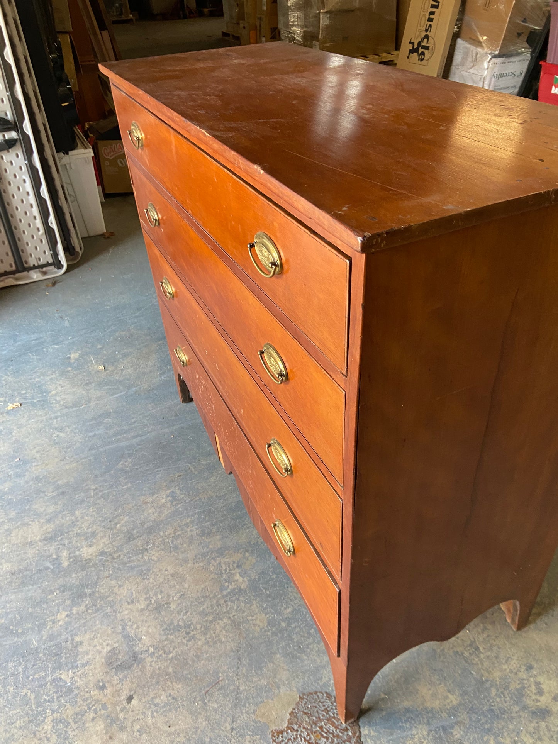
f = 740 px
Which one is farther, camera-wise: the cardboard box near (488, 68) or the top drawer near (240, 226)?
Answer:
cardboard box
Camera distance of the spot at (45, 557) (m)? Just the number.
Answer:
2.06
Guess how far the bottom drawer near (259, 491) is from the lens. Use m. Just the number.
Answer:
1.80
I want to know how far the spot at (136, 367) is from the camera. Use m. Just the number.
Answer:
2.70
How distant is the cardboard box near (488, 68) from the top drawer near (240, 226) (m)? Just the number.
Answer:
2.02
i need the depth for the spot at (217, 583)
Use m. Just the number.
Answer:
1.98
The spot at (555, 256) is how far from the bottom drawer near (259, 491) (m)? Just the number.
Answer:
0.89
